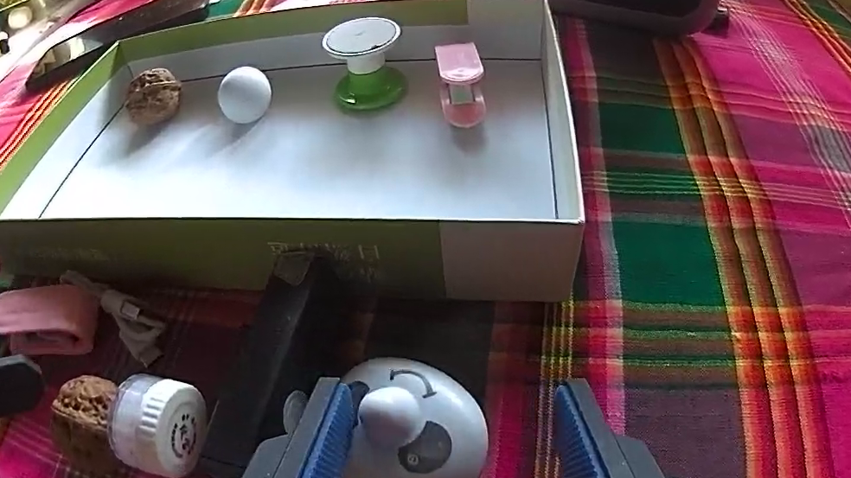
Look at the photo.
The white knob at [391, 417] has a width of 1.3cm.
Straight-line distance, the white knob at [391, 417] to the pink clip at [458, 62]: 15.2cm.
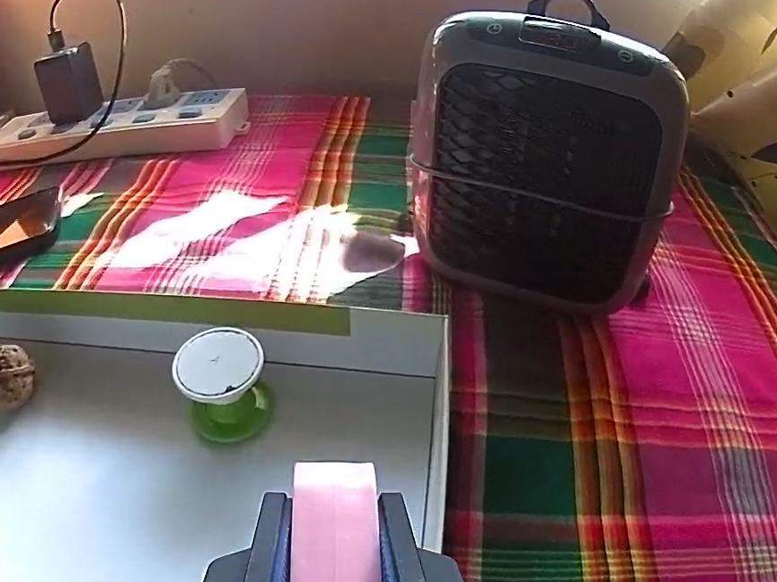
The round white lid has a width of 3.4cm.
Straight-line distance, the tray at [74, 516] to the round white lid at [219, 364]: 8.3cm.
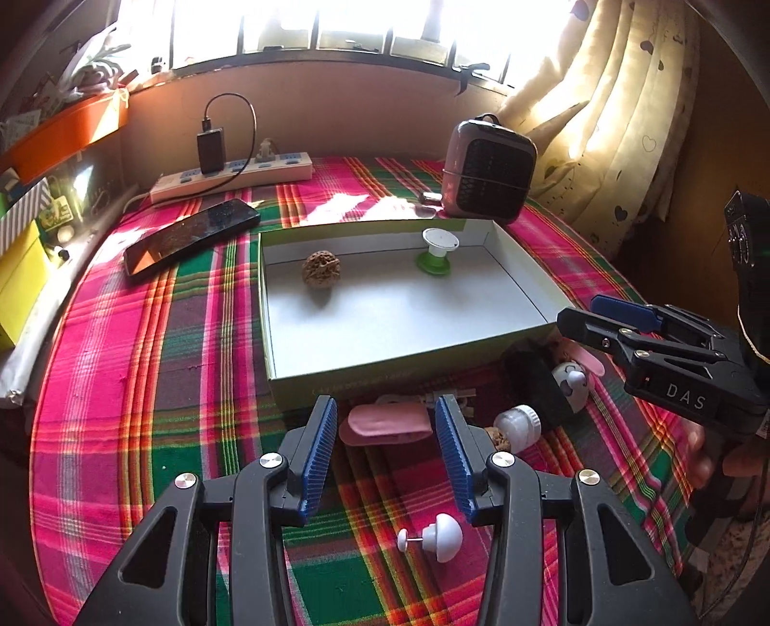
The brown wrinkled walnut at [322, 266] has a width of 2.9cm.
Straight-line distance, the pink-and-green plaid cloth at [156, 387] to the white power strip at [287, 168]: 34.4cm.
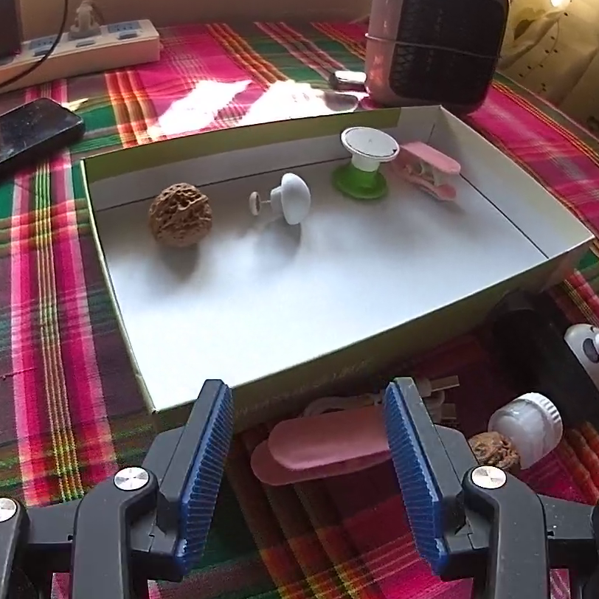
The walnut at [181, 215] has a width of 3.0cm.
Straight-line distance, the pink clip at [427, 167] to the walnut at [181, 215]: 15.2cm.
